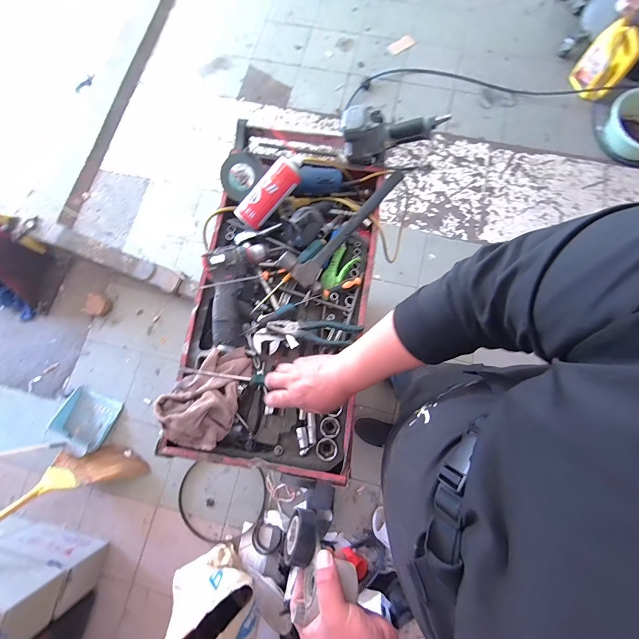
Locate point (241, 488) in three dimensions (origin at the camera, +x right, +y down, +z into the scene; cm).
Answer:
(-33.3, 72.5, 134.1)

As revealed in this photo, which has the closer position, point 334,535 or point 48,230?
point 334,535

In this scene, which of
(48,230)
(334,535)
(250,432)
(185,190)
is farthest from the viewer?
(185,190)

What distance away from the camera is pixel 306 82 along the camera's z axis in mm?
1771

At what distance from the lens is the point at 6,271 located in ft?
4.468

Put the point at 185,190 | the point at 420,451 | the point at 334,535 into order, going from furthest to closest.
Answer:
the point at 185,190 > the point at 334,535 > the point at 420,451

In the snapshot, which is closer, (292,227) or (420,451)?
(420,451)

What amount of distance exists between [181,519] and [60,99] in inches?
92.88

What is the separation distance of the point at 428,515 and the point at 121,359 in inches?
61.03

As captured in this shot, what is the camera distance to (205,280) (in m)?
0.666

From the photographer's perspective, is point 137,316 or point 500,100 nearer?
point 137,316

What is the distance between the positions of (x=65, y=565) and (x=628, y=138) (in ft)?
10.330

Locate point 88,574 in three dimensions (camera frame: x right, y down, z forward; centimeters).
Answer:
(-85.0, 93.8, 115.2)

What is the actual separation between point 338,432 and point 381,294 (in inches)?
40.11

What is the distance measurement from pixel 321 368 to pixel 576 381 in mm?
372

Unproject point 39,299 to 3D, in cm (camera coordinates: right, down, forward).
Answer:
(-132.4, -9.4, 148.2)

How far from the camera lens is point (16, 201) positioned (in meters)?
1.638

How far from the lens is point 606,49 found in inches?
61.33

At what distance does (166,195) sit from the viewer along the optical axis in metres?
1.661

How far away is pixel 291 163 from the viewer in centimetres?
67.2

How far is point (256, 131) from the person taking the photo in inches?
30.73

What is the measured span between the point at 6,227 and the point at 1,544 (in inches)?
48.87

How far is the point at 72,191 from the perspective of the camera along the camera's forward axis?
1.677m
